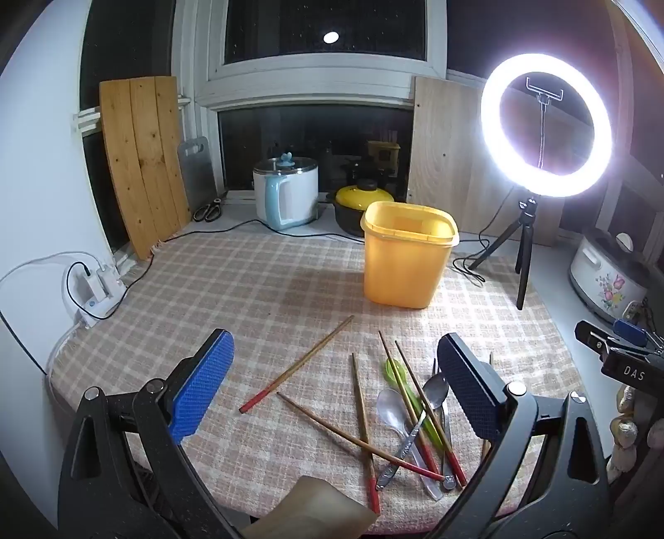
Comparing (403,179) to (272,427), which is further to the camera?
(403,179)

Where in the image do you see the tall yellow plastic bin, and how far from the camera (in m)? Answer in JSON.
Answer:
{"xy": [409, 258], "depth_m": 0.344}

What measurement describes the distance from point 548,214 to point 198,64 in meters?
1.167

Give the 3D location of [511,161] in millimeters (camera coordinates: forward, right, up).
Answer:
(345, 318, 180)

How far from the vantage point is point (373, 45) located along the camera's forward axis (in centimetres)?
48.9

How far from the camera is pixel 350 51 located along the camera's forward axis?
0.506 metres

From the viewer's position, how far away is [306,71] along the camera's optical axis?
1.750 feet

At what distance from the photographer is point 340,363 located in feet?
1.046

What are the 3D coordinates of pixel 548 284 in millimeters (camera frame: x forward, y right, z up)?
(451, 521, -54)

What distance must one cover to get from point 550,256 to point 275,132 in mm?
929

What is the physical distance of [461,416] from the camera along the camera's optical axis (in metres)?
0.243

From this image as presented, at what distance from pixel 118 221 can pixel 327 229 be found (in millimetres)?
536

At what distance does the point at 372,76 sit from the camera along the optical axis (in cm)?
52.2

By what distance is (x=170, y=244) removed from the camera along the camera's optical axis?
0.559 metres

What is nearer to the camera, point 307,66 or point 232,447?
point 232,447

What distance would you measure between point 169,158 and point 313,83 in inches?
16.98

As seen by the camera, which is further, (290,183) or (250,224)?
(250,224)

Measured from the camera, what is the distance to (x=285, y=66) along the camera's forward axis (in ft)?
1.733
